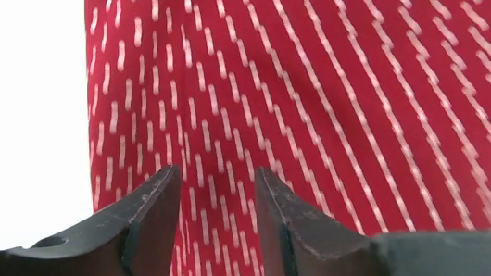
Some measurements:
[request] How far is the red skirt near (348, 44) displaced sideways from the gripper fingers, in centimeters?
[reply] right: 6.0 cm
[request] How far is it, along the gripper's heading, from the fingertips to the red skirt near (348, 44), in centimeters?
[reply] 5.4 cm
